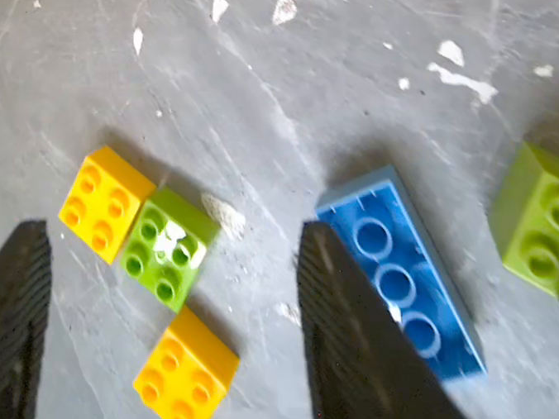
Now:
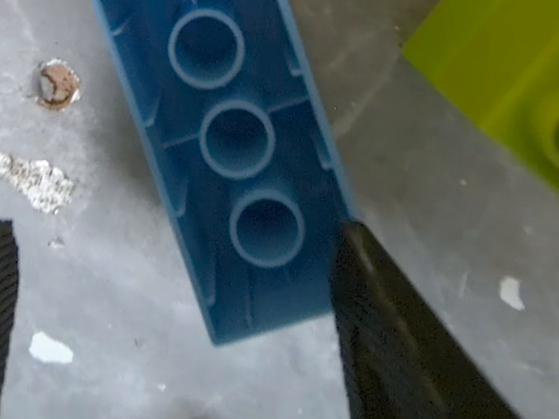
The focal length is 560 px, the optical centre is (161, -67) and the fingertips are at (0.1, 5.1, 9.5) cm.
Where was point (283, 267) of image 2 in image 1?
[435, 356]
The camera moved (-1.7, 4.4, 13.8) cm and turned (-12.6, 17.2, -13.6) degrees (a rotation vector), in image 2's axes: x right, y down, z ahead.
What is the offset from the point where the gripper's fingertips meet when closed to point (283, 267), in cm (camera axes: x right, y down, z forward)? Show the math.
In image 1: (435, 356)
Lens distortion: small, but non-square pixels can throw off triangulation
Depth by eye ≈ 10.8 cm
Right of the camera ≈ 2.3 cm
Down from the camera ≈ 6.0 cm
From the fingertips = (right, down, depth) - fingertips = (2.3, 6.0, 10.8) - (0.1, 5.1, 9.5) = (2.2, 0.9, 1.3) cm
Between the fingers? maybe
